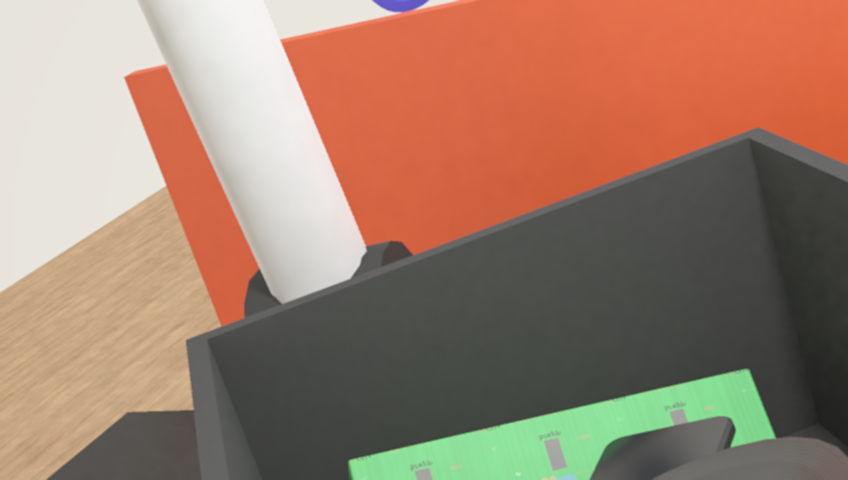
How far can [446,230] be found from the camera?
53.02 inches

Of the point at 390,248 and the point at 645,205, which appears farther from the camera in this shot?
the point at 390,248

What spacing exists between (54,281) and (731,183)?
4985 mm

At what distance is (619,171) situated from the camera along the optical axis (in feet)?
4.031

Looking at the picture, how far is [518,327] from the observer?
0.905 metres

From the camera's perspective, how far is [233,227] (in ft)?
4.851

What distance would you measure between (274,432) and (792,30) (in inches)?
20.88

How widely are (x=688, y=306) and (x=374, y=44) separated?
0.487m

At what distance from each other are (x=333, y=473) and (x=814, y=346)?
0.331 meters

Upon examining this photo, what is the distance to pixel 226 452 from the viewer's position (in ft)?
2.324

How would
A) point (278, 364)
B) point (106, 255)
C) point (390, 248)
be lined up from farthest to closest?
point (106, 255) > point (390, 248) > point (278, 364)

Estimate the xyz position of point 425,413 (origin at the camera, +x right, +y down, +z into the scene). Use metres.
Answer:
(0.001, 0.114, 0.907)

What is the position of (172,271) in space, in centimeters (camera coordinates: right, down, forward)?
(-94.8, 11.9, 520.4)

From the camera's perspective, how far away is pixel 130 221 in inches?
241.40

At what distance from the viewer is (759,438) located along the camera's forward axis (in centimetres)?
75.3

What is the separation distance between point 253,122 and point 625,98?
14.53 inches

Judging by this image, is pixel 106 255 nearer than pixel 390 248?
No

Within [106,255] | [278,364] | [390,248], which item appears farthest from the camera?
[106,255]

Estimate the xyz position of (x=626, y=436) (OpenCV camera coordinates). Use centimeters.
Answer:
(10.9, 10.5, 74.1)

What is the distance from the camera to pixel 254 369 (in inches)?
34.47

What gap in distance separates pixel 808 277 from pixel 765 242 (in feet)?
0.153

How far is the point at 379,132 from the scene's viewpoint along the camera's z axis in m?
1.334
